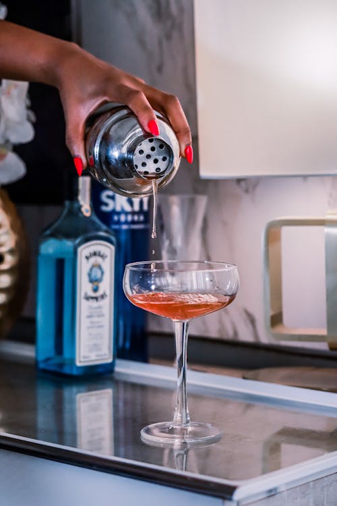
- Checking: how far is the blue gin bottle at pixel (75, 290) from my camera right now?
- ~1.55 m.
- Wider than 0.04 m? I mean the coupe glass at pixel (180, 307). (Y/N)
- Y.
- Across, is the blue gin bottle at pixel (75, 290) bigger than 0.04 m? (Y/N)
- Y.
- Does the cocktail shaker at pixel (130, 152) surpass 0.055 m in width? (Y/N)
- Y.
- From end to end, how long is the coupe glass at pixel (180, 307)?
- ~0.17 m.
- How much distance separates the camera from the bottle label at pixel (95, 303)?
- ~1.56 m.
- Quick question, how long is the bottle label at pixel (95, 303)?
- ~0.14 m.
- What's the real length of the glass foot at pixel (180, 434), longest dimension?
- ~0.08 m.
